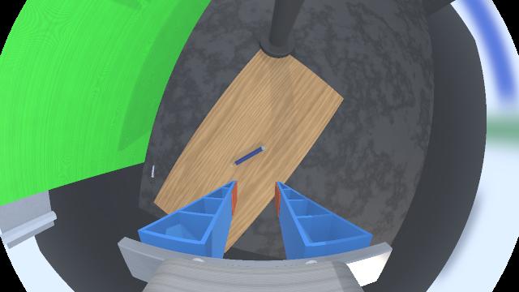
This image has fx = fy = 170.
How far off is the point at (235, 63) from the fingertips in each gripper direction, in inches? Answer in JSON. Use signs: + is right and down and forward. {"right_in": -2.1, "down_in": -8.2, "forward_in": 10.8}
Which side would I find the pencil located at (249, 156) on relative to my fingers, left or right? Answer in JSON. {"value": "left"}
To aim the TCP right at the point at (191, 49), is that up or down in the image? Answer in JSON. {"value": "up"}
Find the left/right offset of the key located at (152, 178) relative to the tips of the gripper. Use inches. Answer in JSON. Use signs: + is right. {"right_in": -11.0}
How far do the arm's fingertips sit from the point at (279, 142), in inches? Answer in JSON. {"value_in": 10.6}
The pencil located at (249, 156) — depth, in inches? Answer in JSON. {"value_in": 15.2}
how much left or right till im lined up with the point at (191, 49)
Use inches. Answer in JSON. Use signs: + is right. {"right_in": -6.7}
